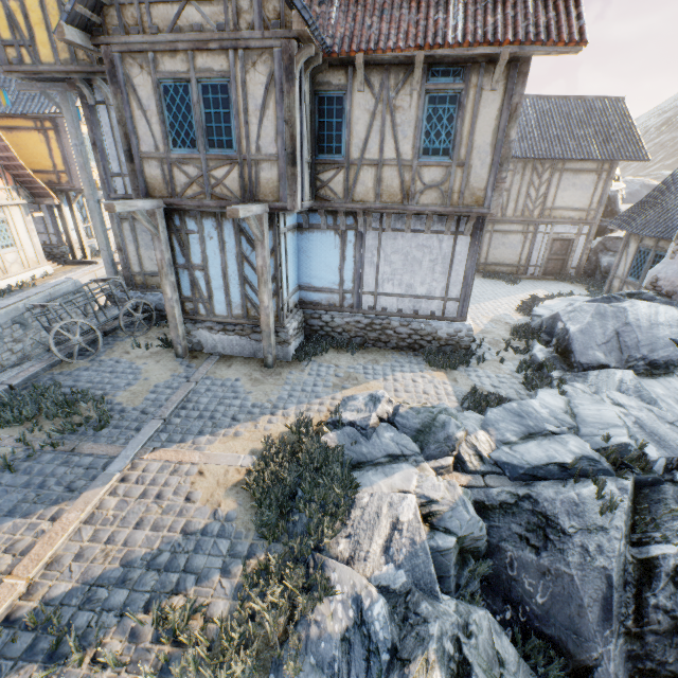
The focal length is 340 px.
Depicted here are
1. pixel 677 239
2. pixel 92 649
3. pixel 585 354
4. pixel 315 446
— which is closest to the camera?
pixel 92 649

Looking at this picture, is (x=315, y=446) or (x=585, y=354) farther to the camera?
(x=585, y=354)

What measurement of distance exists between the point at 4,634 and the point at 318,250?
349 inches

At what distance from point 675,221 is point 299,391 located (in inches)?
590

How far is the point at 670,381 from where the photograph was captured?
8.59 m

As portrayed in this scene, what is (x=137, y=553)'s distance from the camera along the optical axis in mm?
4570

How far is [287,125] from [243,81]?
1151 millimetres

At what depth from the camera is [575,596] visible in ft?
15.0

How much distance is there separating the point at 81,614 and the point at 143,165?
8.30 m

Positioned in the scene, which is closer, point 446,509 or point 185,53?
point 446,509

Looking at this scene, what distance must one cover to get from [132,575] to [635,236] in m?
19.5

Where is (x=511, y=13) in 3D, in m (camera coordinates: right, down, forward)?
(3.39, -6.42, 6.68)

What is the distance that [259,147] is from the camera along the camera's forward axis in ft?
23.7

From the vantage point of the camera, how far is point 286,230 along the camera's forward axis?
28.1 feet

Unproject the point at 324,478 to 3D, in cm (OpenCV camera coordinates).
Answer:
(-22, 215, 523)

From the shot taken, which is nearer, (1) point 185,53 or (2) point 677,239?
(1) point 185,53

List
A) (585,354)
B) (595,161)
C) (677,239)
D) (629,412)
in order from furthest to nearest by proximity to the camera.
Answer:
(595,161) > (677,239) > (585,354) > (629,412)

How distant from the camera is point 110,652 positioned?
352 centimetres

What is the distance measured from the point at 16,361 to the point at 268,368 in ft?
20.9

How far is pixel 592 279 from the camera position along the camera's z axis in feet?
57.9

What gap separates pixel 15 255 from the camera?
1524cm

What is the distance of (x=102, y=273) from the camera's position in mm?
18266

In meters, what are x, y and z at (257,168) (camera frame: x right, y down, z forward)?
(-1.77, -3.72, 7.41)
